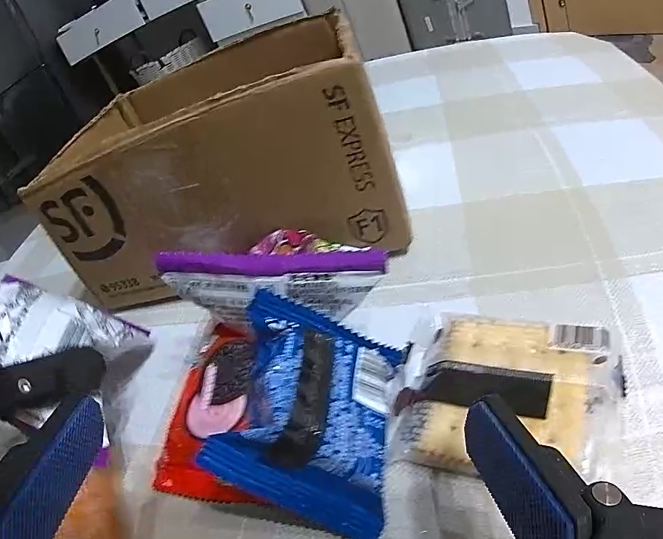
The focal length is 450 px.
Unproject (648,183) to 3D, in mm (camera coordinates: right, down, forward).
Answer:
(190, -51, 212)

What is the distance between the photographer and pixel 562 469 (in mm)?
76

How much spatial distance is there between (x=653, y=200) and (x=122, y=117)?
383mm

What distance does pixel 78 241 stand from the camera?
236mm

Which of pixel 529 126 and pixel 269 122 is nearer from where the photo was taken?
pixel 269 122

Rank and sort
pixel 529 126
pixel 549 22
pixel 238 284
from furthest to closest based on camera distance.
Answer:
pixel 549 22, pixel 529 126, pixel 238 284

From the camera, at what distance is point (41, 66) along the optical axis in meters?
1.480

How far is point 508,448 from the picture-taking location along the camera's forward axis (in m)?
0.089

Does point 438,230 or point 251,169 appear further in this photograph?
point 438,230

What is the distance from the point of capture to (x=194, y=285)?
0.575ft

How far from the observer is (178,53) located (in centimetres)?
149.2

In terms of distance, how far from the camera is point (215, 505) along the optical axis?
0.155m

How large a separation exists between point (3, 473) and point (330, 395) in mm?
99

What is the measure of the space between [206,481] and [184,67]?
0.978 ft

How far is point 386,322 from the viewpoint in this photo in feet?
0.664

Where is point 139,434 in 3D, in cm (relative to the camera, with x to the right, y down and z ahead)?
(-9.2, 8.1, 19.2)

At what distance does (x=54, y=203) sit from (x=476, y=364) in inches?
9.16

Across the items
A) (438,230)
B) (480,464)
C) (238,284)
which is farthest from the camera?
(438,230)

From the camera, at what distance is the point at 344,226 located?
221 millimetres

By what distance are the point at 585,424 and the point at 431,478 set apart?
0.057 meters

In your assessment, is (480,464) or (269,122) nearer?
(480,464)

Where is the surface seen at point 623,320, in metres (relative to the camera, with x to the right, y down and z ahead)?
(0.126, 0.021, 0.160)

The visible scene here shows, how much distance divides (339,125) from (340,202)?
39mm
